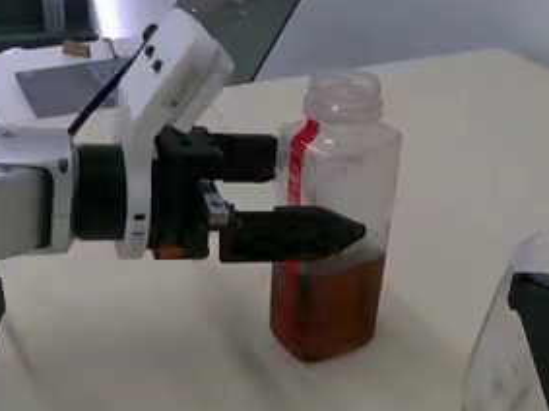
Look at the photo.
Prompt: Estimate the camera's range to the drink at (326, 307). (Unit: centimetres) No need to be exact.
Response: 40 cm

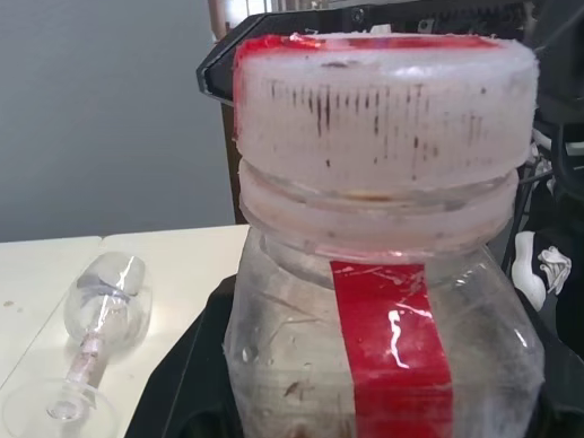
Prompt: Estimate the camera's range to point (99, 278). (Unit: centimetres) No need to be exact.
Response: 39 cm

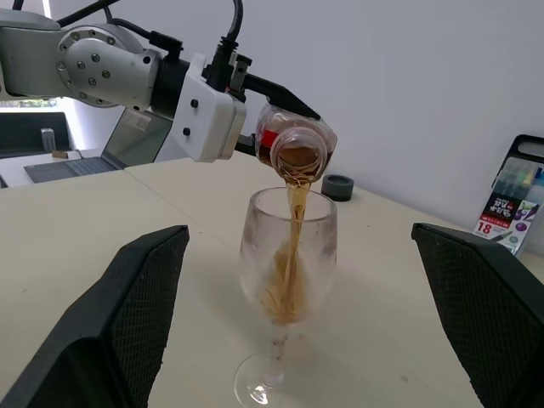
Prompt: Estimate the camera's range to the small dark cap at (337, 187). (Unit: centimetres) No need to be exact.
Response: 64 cm

